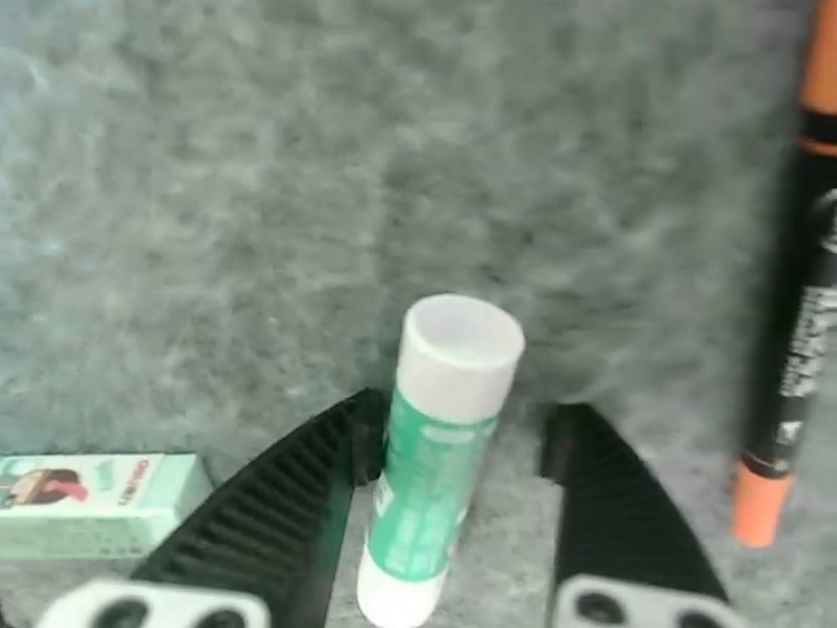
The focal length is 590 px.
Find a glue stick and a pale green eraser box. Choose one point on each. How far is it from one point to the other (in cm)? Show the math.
Glue stick: pixel (432, 484), depth: about 10.6 cm
Pale green eraser box: pixel (98, 503), depth: about 11.6 cm
Difference in the image plane: about 6.6 cm
Depth difference = 11.6 - 10.6 = 1.0 cm
Straight-line distance = sqrt(difference in the image plane^2 + depth difference^2) = sqrt(6.6^2 + 1.0^2) = 6.7 cm
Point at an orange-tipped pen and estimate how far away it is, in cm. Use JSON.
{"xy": [798, 314], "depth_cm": 9.7}
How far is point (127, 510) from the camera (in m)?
0.115
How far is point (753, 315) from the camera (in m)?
0.108
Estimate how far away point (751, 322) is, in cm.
10.9
